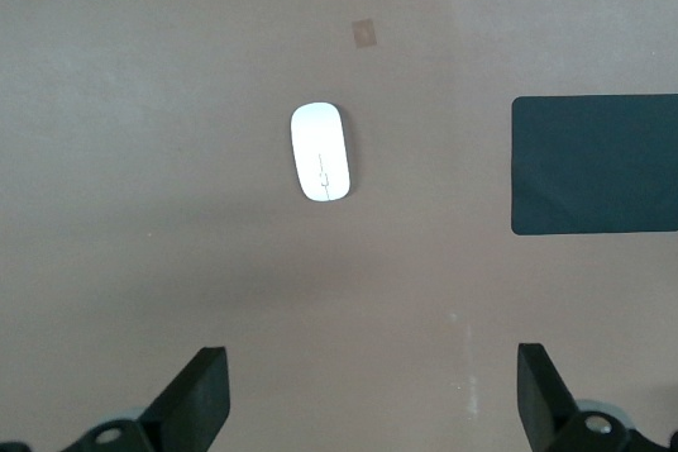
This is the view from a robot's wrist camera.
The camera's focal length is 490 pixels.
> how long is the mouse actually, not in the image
4 inches
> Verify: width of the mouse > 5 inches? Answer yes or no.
no
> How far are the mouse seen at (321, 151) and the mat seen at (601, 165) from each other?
13 inches
